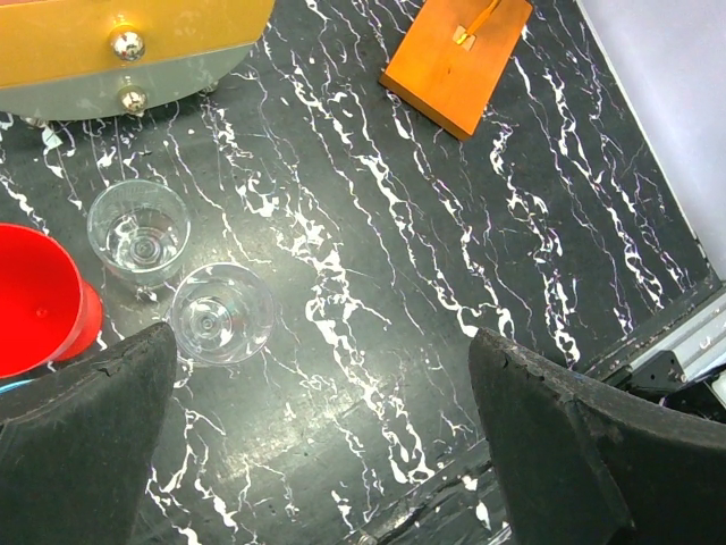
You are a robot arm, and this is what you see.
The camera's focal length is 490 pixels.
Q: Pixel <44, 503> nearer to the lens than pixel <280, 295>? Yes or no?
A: Yes.
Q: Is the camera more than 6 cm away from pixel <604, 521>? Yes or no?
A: Yes.
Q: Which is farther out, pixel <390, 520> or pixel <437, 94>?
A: Pixel <437, 94>.
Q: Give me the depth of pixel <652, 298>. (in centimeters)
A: 65.5 cm.
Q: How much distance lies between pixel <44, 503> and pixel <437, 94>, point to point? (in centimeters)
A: 54.8 cm.
